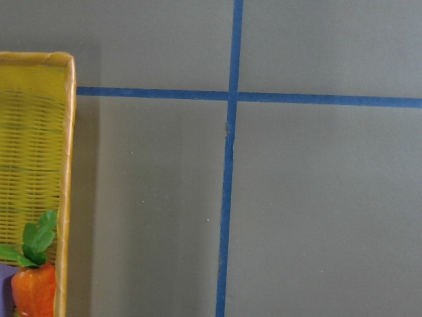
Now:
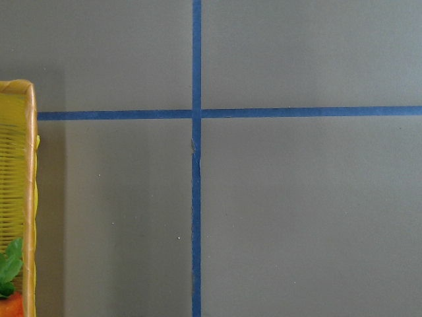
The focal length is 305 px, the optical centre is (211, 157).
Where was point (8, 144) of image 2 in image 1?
[43, 117]
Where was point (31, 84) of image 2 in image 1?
[72, 57]
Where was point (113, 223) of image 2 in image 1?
[143, 201]
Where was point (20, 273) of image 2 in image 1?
[53, 244]
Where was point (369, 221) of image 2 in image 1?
[403, 215]
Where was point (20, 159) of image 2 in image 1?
[55, 133]
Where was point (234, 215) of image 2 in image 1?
[264, 201]
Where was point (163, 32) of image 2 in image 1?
[203, 10]
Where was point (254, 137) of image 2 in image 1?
[290, 123]
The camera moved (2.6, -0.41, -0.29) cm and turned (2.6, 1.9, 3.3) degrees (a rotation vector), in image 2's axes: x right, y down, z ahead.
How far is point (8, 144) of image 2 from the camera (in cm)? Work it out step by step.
In image 1: (43, 117)
Lens distortion: small
Corrected for the turn = (43, 117) rotated by (-2.6, -1.9, -3.3) degrees = (29, 141)
Parallax in x = 29 - 8 = 21 px
Pixels from centre = 29 - 211 = -182 px
Depth = (focal length * move right - pixels from centre * move ahead) / parallax = (305 * 2.6 - (-182) * (-0.29)) / 21 = (793 - 52.78) / 21 = 740.22 / 21 = 35.2 cm
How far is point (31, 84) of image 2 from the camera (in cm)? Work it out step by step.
In image 1: (72, 57)
Lens distortion: small
Corrected for the turn = (72, 57) rotated by (-2.6, -1.9, -3.3) degrees = (56, 79)
Parallax in x = 56 - 31 = 25 px
Pixels from centre = 56 - 211 = -155 px
Depth = (focal length * move right - pixels from centre * move ahead) / parallax = (305 * 2.6 - (-155) * (-0.29)) / 25 = (793 - 44.95) / 25 = 748.05 / 25 = 29.9 cm
